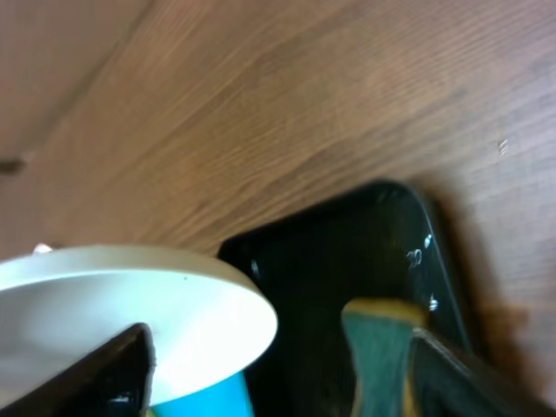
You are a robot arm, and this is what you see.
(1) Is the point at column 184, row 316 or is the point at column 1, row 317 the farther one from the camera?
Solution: The point at column 184, row 316.
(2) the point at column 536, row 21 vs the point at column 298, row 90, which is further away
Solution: The point at column 298, row 90.
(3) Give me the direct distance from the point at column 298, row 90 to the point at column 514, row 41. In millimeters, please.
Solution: Roughly 151 millimeters.
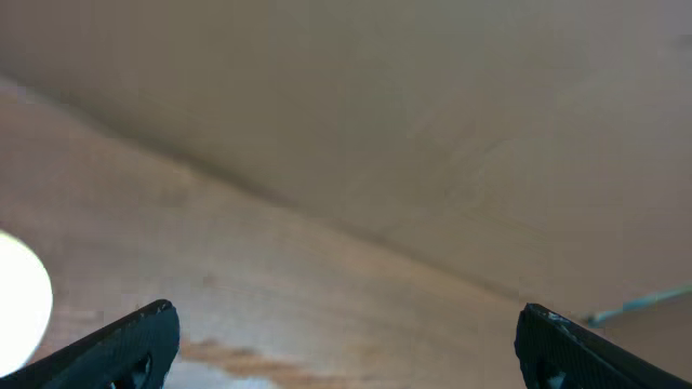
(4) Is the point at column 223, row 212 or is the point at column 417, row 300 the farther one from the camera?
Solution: The point at column 417, row 300.
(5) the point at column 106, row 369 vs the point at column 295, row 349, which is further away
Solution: The point at column 295, row 349.
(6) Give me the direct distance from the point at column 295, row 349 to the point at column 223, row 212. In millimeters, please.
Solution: Roughly 232 millimeters.
